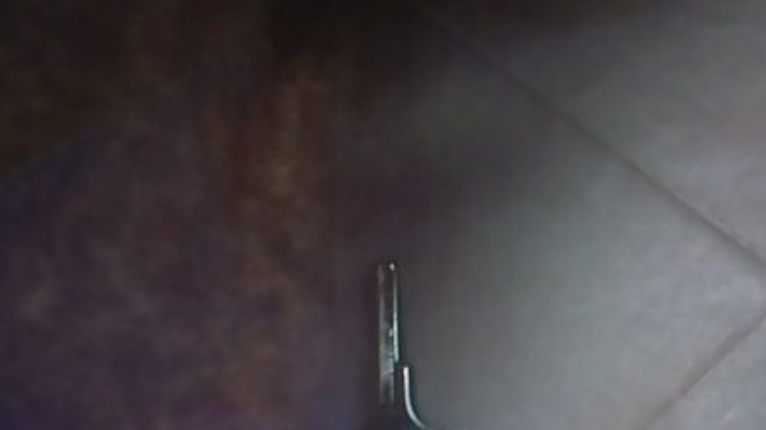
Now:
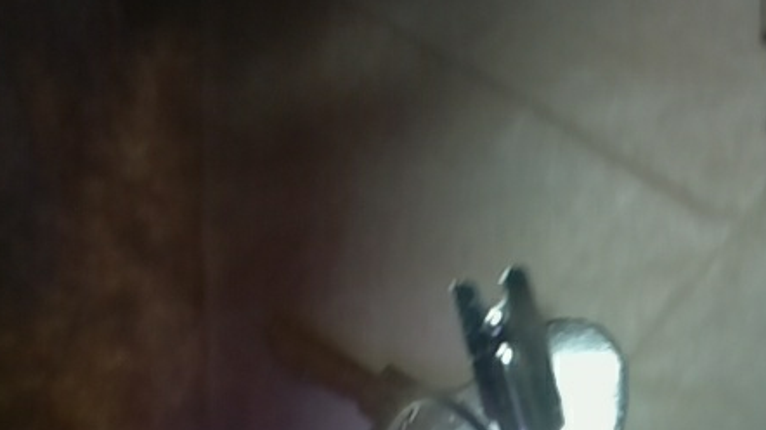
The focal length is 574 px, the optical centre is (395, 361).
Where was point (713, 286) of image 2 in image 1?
[764, 336]
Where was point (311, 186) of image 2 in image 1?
[424, 210]
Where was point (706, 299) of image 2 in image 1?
[757, 346]
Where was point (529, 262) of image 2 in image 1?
[606, 299]
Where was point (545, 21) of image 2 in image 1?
[643, 82]
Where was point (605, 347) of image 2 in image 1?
moved
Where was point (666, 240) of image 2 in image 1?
[728, 291]
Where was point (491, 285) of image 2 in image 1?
[572, 313]
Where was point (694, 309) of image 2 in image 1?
[745, 354]
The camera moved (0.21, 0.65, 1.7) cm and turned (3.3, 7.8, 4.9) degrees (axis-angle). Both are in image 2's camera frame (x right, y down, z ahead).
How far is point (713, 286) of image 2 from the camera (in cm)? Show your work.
Match in image 1: (764, 336)
Lens distortion: too large to triangulate
Depth by eye ≈ 6.9 cm
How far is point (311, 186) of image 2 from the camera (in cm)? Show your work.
Match in image 1: (424, 210)
Lens distortion: small
Corrected for the turn = (424, 210) rotated by (-3.3, -7.8, -4.9) degrees = (334, 246)
Shift in y = 246 − 186 = 60 px
Pixels from centre = 246 − 361 = -115 px
Depth = (focal length × move down − pixels from centre × move ahead) / shift = (574 × 0.65 − (-115) × 1.7) / 60 = (373.1 − (-195.5)) / 60 = 568.6 / 60 = 9.5 cm
